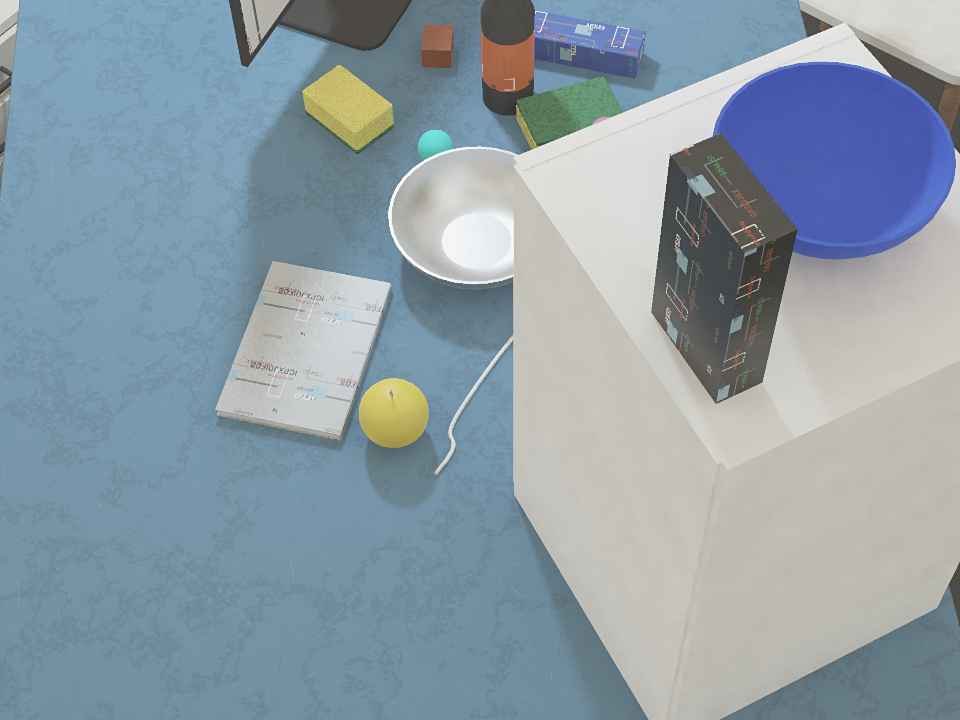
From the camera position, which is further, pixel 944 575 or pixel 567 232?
pixel 944 575

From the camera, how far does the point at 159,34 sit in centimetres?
202.7

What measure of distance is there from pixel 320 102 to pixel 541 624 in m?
0.674

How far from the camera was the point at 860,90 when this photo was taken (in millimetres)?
1233

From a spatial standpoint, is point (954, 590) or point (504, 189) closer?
point (504, 189)

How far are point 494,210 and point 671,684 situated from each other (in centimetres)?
64.1

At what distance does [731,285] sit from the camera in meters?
1.026

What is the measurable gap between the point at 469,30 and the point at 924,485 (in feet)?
3.082

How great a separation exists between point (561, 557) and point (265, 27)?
70.4cm

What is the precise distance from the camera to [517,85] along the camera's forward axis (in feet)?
6.253

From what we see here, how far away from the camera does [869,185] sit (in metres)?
1.227

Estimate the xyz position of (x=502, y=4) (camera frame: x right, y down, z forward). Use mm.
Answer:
(24, -384, 1813)

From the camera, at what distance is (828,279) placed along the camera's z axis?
1186mm

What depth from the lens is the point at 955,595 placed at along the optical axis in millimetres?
2553

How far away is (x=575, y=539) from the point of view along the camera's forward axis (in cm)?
152.1

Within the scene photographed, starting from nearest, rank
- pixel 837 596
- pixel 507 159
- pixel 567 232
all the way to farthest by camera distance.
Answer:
1. pixel 567 232
2. pixel 837 596
3. pixel 507 159

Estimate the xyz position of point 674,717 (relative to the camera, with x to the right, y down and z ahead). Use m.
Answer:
(0.170, 0.313, 1.468)
